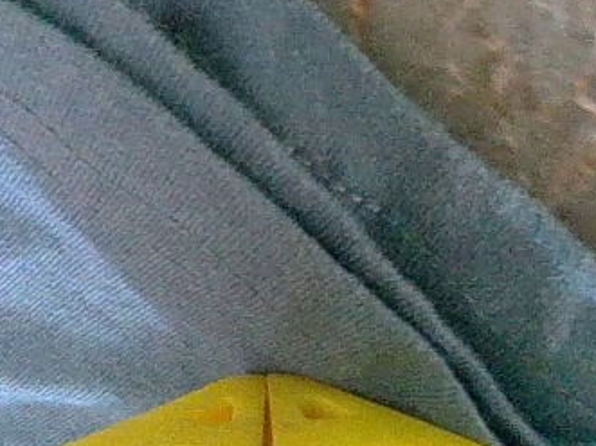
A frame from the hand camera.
How far is it from the fingertips to the cloth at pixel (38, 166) in inches? Answer in JSON. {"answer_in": 1.7}
